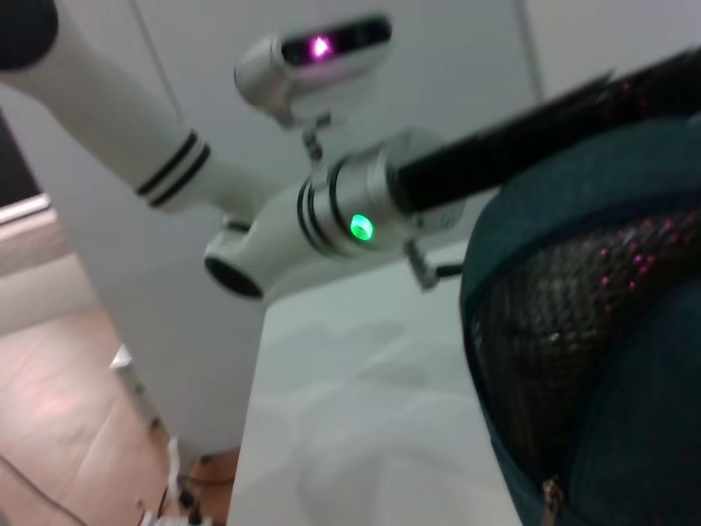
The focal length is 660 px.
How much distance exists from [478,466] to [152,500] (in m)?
1.781

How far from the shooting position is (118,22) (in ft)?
4.013

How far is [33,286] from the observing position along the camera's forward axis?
12.045 feet

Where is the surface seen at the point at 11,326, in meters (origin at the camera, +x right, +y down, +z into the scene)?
(-1.926, 0.337, 3.726)

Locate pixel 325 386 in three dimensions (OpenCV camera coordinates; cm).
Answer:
(-2.5, 9.4, 51.7)

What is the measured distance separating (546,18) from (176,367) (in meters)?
1.169

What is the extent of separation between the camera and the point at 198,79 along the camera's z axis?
125.3 centimetres

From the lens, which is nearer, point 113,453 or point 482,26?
point 482,26

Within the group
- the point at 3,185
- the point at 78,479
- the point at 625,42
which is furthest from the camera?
the point at 3,185

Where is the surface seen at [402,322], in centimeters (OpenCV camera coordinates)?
(3.9, 5.0, 58.2)

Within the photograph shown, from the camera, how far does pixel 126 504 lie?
1.955 meters

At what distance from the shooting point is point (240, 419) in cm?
173.1

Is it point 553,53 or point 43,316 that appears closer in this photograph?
point 553,53

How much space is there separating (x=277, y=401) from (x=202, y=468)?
1.551m

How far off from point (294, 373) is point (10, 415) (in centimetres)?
264.9

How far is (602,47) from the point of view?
3.155 feet

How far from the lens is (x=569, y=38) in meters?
1.063

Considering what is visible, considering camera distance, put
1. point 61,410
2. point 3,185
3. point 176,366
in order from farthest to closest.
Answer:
point 3,185, point 61,410, point 176,366

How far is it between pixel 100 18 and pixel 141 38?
80 mm

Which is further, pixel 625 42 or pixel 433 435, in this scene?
pixel 625 42

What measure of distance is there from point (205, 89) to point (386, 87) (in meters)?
0.341

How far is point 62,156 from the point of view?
4.875ft

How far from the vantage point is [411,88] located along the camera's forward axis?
125.2 cm
